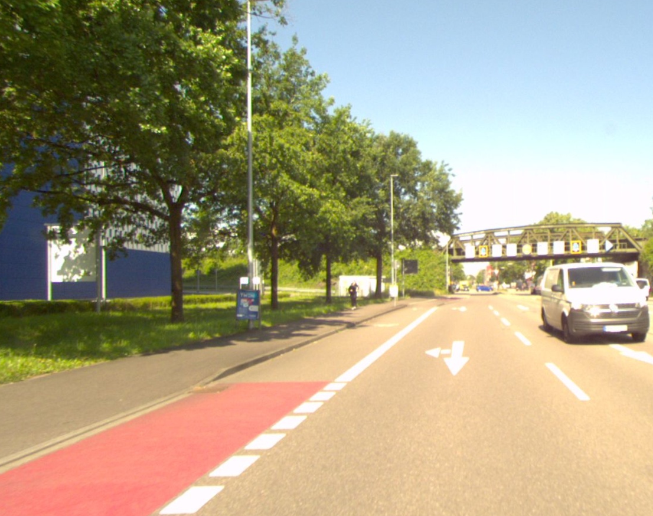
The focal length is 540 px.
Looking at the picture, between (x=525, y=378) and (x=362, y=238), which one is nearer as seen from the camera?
(x=525, y=378)

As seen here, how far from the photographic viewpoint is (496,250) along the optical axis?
67.6 m

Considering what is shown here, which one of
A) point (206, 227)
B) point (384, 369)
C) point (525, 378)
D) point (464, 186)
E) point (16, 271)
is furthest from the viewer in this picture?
point (464, 186)

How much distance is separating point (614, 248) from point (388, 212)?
27.2m

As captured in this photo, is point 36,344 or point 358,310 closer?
point 36,344

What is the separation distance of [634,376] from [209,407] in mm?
6540

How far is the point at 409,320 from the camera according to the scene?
23.0 meters

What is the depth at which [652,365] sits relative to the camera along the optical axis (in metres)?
8.48

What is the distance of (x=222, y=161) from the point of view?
19.1 metres

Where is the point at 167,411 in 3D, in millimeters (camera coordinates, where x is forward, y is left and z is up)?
(8140, 2038, -2132)

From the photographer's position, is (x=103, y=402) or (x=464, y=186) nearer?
(x=103, y=402)

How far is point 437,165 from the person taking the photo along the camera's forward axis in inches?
1892

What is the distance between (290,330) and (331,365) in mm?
7059

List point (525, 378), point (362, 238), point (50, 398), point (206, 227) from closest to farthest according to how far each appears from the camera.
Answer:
point (525, 378)
point (50, 398)
point (206, 227)
point (362, 238)

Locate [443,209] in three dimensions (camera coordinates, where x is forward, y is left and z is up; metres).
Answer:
(45.05, -10.17, 4.18)

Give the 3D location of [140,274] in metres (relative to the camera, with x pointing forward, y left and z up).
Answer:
(58.57, 16.72, -1.78)

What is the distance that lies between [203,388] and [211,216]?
19.8m

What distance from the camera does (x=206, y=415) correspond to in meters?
7.64

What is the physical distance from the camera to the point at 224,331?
1714 cm

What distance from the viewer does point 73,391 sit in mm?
9362

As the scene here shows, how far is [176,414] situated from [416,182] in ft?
135

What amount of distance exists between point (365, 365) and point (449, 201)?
38165 mm

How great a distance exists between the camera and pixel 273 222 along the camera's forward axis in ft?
101
